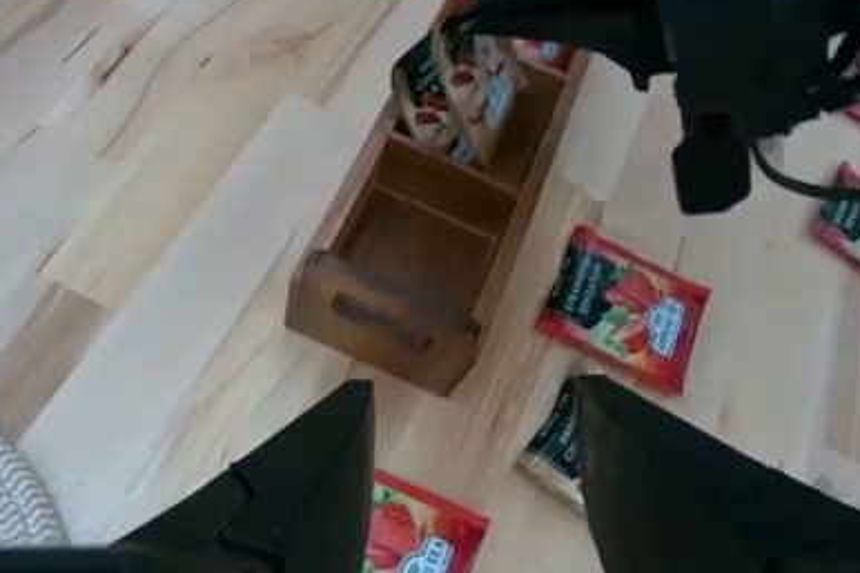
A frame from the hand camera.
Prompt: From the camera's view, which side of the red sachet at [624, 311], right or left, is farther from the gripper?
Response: right

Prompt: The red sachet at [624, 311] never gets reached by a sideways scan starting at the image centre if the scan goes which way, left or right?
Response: left

